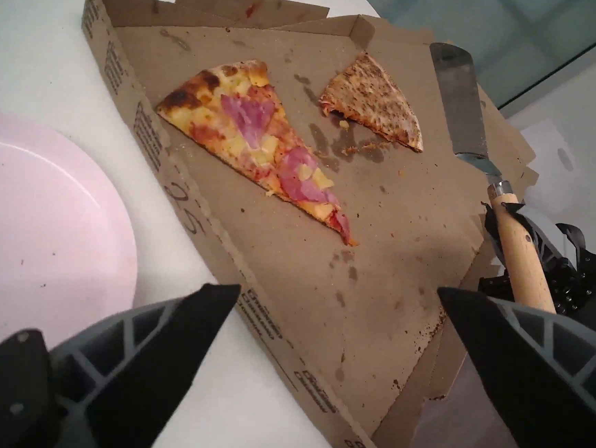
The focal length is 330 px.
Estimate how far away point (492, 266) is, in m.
0.462
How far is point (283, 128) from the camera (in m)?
0.332
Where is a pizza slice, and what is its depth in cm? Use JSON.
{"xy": [362, 91], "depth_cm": 46.6}
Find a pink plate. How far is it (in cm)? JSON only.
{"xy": [18, 233], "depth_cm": 16.0}
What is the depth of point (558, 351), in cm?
7.0
